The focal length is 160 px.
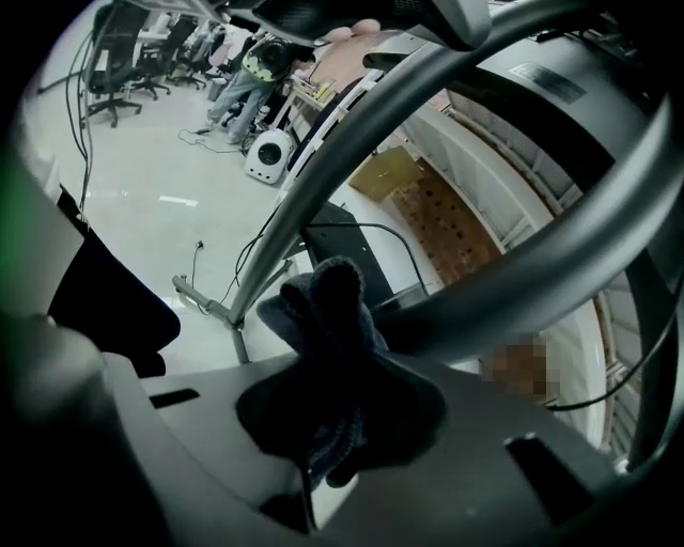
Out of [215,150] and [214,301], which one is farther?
[215,150]

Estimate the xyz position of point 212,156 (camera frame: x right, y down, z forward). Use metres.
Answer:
(-1.156, -0.978, 0.985)

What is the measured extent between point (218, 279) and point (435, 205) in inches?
53.03

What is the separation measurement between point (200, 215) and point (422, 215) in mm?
1424

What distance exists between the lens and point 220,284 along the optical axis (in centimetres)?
65.0

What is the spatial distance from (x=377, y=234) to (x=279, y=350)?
649 mm

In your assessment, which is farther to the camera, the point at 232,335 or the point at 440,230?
the point at 440,230

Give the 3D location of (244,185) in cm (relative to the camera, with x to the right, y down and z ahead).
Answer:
(-80.2, -66.5, 107.0)

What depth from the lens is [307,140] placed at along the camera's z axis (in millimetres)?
1287

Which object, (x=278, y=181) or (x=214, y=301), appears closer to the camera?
(x=214, y=301)

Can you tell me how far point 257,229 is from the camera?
3.160 feet

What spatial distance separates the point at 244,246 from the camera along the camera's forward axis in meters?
0.84

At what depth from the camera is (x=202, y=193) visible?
795 mm

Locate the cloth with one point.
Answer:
[326, 311]

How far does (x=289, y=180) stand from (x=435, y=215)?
103.8cm

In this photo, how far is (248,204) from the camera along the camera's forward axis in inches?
39.93

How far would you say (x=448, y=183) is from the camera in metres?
0.86

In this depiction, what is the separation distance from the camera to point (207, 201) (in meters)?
0.80
